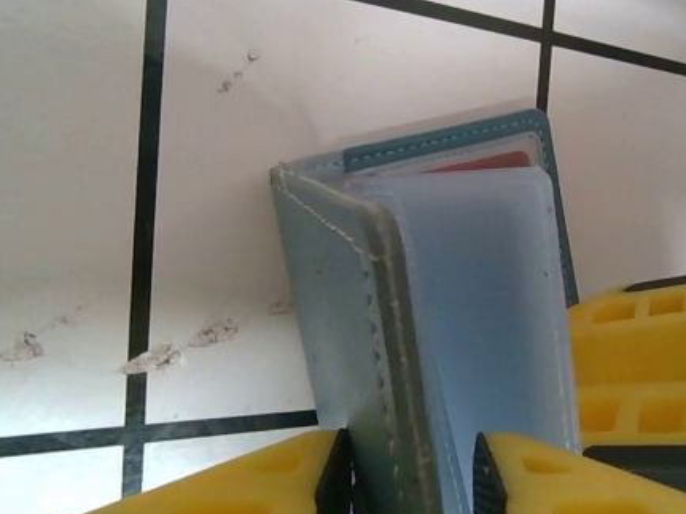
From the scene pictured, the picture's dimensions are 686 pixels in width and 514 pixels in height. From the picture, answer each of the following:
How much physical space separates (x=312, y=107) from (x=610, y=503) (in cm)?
10.4

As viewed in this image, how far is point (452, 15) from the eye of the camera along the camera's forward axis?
154 mm

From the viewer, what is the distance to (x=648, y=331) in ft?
0.42

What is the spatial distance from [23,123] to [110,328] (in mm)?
43

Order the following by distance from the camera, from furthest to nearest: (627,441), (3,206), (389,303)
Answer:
1. (3,206)
2. (627,441)
3. (389,303)

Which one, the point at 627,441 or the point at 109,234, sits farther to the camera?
the point at 109,234

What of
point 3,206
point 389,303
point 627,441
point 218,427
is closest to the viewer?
point 389,303

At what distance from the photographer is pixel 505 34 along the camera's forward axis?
160mm

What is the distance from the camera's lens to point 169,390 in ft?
0.46

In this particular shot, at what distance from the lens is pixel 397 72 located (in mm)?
150

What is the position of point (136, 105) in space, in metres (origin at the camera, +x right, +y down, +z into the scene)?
(-0.041, -0.031, 0.130)

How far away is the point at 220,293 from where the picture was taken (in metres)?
0.14

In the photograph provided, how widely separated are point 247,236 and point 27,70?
52mm

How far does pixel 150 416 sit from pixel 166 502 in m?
0.07

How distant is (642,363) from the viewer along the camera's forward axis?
5.18 inches

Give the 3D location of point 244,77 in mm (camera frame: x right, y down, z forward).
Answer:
(-21, -39, 137)

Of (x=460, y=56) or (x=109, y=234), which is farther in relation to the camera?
(x=460, y=56)

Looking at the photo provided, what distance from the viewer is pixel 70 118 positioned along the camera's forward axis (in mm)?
126

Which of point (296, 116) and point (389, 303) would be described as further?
point (296, 116)

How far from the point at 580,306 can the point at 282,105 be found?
85mm

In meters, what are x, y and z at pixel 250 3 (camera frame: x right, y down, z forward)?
(-0.020, -0.055, 0.136)

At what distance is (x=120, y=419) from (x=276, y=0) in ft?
0.31

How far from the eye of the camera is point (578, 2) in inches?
6.60
